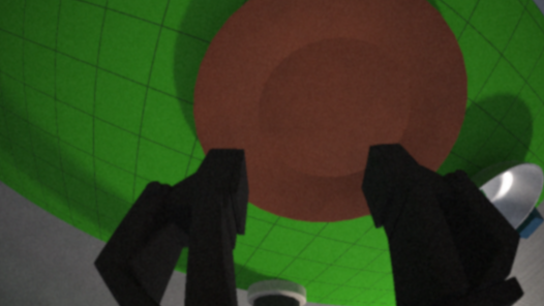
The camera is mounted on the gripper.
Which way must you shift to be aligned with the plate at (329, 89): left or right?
Right.

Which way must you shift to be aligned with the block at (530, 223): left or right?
Right.

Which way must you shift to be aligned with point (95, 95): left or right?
Left.

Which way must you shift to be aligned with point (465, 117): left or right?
Right.

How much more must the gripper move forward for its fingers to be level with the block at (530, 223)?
7.0 centimetres.

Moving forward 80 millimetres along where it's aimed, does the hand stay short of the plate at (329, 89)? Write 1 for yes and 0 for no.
1

